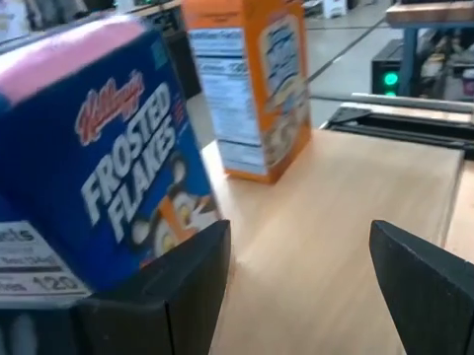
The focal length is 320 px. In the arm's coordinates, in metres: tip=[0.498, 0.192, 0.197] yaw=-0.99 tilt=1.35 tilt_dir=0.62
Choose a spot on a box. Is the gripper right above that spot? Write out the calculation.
Box: at (248, 37)
Going straight down, the gripper lands at: (319, 327)
Gap right in the picture ~ -0.017 m
Gap up in the picture ~ 0.098 m
Picture right, in the arm's axes = (cos(yaw), sin(yaw)) = (cos(-0.99), sin(-0.99)) = (0.549, -0.836)
Picture up, in the arm's axes = (-sin(yaw), cos(yaw)) = (0.836, 0.549)
Move = gap right * picture right + gap up * picture up = -0.017 * (0.549, -0.836) + 0.098 * (0.836, 0.549) = (0.073, 0.068) m
Target = tip + move = (0.498, 0.192) + (0.073, 0.068) = (0.571, 0.260) m
Length of the move = sqrt(0.073**2 + 0.068**2) = 0.100 m
Lined up (within 0.02 m)? 0.100 >= 0.02, so no
